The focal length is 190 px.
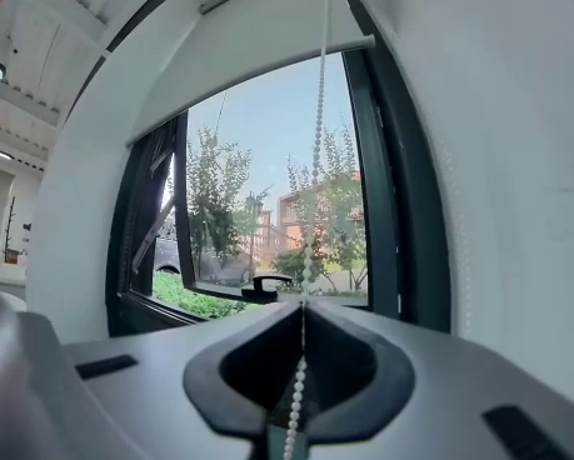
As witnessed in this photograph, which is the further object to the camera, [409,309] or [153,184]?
[153,184]

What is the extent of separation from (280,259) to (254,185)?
0.751 feet

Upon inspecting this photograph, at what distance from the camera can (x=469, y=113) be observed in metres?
0.09

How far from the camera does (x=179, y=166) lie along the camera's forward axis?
0.65 metres

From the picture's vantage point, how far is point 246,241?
57.4 centimetres

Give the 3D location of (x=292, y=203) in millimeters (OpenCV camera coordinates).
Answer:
(13, -72, 503)

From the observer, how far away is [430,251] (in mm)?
164

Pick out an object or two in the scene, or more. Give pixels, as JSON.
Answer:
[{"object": "covering", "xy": [268, 19]}]

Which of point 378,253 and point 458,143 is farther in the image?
point 378,253

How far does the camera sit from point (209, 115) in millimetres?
614

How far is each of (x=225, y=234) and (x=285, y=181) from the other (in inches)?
10.47

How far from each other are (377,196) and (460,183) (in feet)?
0.36

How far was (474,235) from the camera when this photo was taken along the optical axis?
11.1cm

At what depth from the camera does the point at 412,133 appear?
0.18 meters

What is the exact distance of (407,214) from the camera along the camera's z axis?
197 millimetres

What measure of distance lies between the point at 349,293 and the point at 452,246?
33.3cm

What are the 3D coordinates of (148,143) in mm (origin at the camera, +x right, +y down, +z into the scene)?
(-486, -285, 535)
